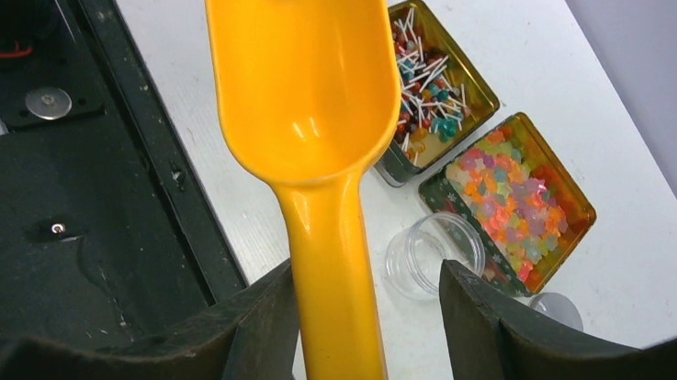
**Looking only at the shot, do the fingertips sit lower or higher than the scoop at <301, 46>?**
lower

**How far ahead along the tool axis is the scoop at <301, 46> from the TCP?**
about 4.9 centimetres

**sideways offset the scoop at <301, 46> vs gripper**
left: 2.3 centimetres

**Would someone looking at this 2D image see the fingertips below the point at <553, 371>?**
no

